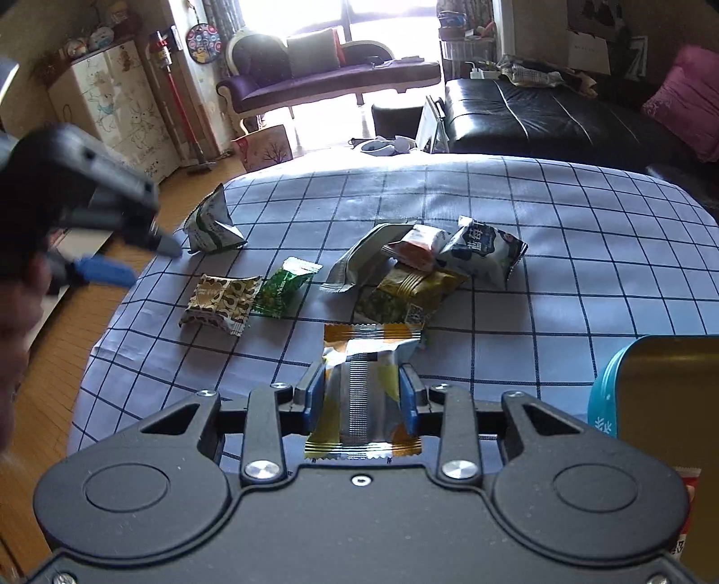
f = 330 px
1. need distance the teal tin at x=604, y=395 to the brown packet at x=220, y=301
Approximately 24.5 cm.
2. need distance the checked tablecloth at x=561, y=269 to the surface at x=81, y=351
Approximately 164.6 cm.
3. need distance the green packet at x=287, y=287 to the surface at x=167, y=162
Approximately 258.9 cm.
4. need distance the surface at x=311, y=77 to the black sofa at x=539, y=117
Approximately 169.5 cm.
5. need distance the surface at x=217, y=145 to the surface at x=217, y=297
Approximately 240.7 cm.
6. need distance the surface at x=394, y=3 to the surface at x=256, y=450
Approximately 288.6 cm.
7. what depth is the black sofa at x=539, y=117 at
Approximately 100.0 cm.
